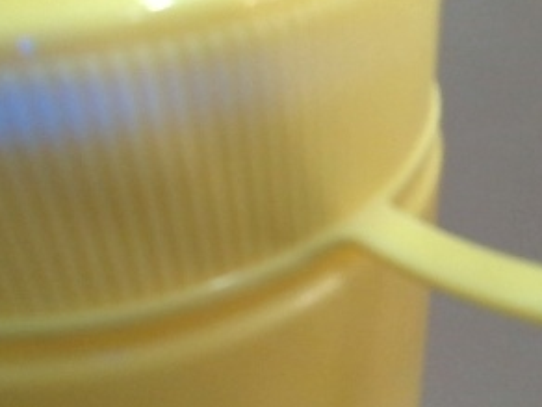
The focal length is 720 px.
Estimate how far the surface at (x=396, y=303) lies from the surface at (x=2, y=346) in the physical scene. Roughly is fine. 5 centimetres
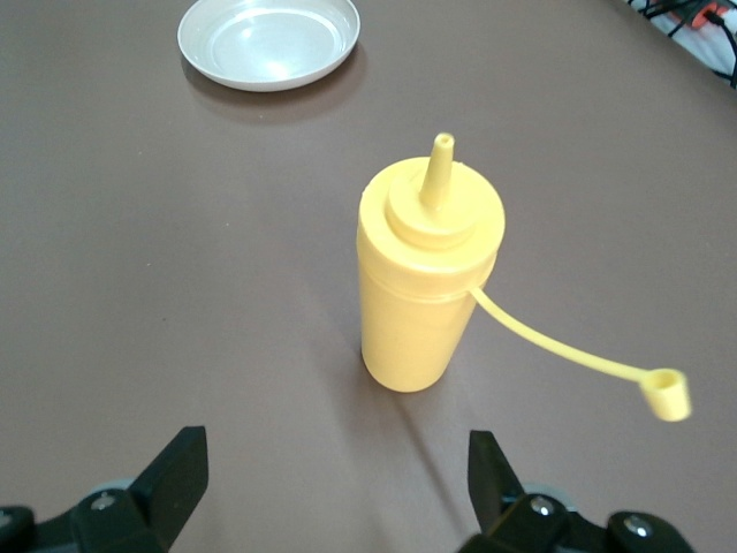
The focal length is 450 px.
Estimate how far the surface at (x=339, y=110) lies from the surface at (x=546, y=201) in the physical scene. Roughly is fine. 22 centimetres
